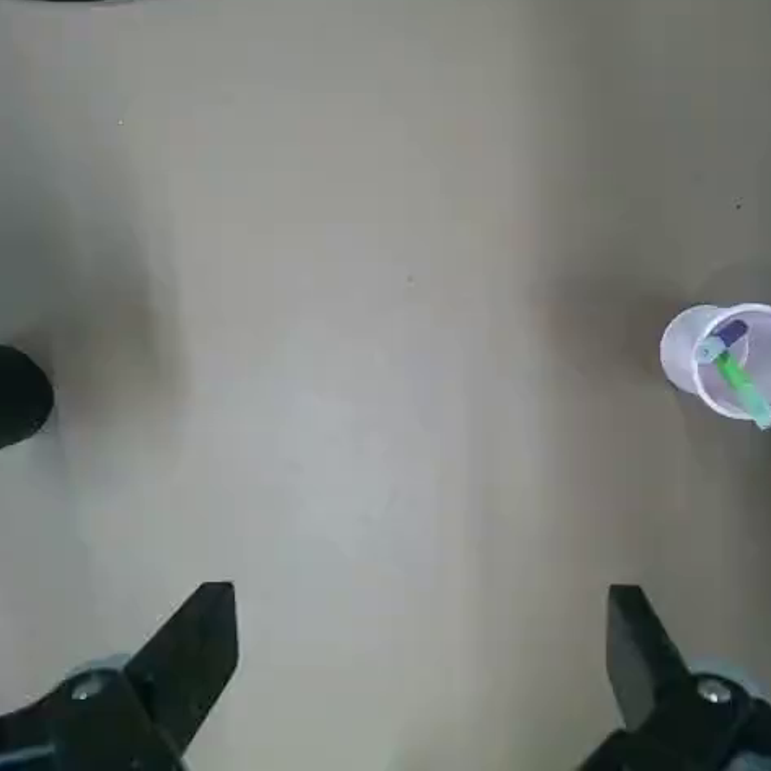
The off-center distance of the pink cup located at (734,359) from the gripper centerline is 0.228 meters right.
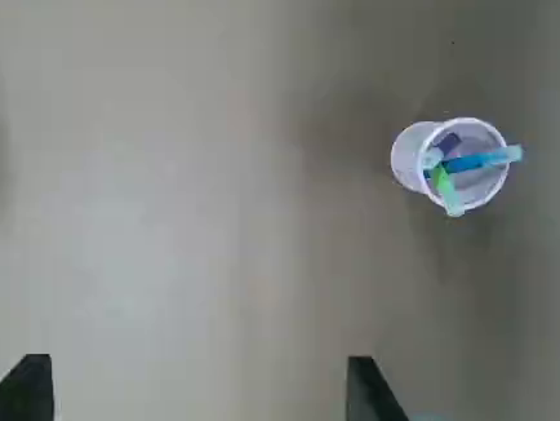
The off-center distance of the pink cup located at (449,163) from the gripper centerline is 0.232 meters right.
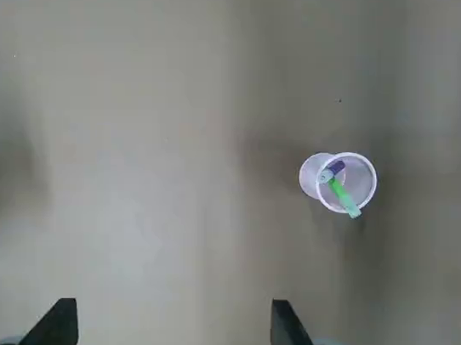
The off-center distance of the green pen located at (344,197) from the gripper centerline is 0.228 meters right.
